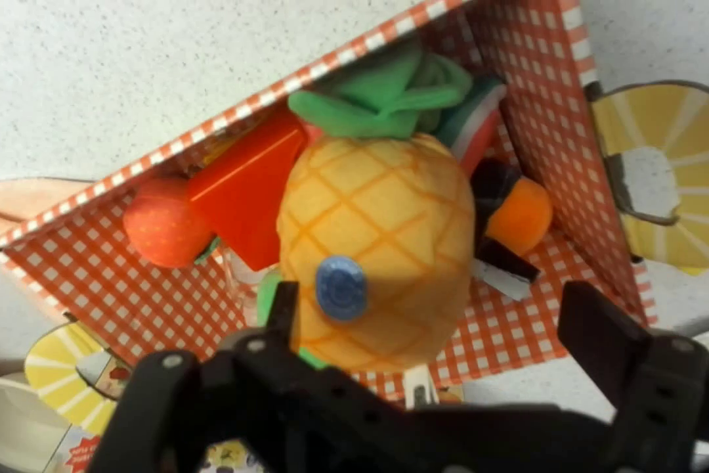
width (the round orange-yellow plush pineapple located at (375, 212)) = 7.4 cm
